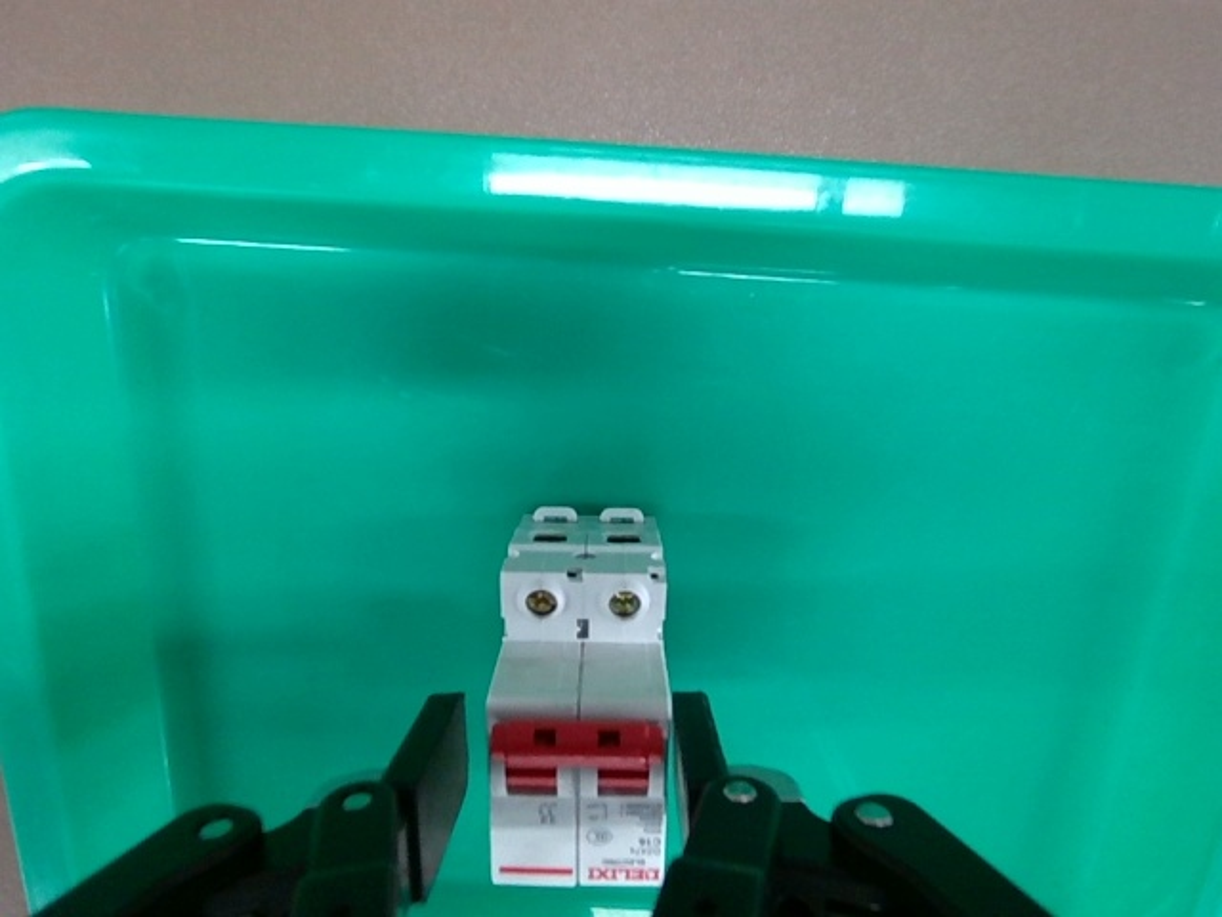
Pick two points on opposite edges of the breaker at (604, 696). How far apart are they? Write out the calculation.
Physical span ≈ 3.5 cm
Endpoints: (489, 696), (669, 696)
Span in the image = 669 - 489 = 180 px
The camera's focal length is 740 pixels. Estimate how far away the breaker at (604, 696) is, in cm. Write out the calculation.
Distance from the camera = focal length × physical span / span in the image = 740 × 3.5 / 180 = 14.4 cm
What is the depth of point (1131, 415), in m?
0.19
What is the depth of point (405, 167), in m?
0.15
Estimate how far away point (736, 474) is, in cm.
19.7
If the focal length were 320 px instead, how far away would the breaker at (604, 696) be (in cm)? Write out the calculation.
Distance from the camera = focal length × physical span / span in the image = 320 × 3.5 / 180 = 6.2 cm
